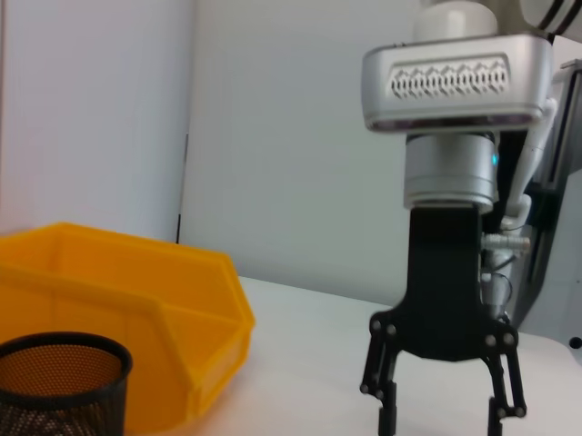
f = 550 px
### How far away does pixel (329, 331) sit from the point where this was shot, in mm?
Around 688 millimetres.

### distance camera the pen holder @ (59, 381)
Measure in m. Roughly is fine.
It's roughly 0.37 metres from the lens.

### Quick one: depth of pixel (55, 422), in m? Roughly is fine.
Close to 0.29 metres.

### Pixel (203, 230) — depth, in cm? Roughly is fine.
Pixel (203, 230) sits about 91 centimetres away.

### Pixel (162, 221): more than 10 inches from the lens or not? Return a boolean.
true

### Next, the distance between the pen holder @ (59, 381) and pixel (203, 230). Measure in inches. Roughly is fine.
approx 22 inches

